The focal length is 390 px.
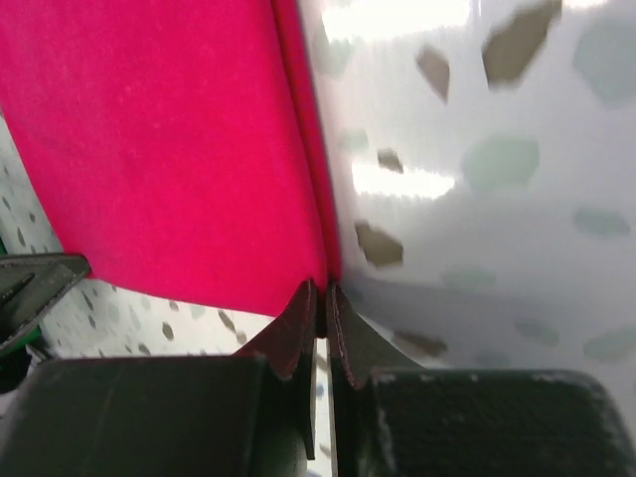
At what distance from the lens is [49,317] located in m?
0.442

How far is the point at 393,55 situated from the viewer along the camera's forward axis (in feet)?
0.347

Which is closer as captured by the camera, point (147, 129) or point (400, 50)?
point (400, 50)

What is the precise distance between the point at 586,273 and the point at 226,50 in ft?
0.413

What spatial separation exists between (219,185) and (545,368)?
0.131 m

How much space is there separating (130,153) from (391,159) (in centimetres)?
13.6

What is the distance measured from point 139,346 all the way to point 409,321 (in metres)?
0.246

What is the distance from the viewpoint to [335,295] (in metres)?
0.126

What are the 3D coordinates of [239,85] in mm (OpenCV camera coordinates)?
(-29, -53, 130)

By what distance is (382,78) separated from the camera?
4.32 inches

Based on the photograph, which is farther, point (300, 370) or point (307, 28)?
point (307, 28)

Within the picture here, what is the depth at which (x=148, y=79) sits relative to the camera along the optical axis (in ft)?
0.521

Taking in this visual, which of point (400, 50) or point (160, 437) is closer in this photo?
point (160, 437)

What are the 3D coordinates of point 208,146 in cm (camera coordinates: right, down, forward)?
(-4.6, -3.8, 15.2)

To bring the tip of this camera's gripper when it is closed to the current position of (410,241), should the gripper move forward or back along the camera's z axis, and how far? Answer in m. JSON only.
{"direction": "back", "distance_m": 0.025}

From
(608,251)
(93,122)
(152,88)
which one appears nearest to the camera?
(608,251)

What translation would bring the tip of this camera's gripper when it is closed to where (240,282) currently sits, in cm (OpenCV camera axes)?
(-3.7, -0.1, 2.7)

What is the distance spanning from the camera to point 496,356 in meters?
0.122

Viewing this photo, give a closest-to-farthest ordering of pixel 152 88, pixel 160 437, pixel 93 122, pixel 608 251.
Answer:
pixel 160 437 → pixel 608 251 → pixel 152 88 → pixel 93 122

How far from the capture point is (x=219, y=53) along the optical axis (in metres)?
0.131

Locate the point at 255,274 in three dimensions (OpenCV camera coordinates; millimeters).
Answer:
(-30, 13, 167)

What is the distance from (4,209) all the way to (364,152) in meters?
0.420

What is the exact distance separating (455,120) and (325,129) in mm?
43

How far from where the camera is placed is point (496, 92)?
0.310ft

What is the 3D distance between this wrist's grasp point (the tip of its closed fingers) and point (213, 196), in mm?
61

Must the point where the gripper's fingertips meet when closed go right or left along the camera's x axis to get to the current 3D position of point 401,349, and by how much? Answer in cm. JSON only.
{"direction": "right", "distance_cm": 2.9}

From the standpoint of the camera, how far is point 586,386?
3.2 centimetres
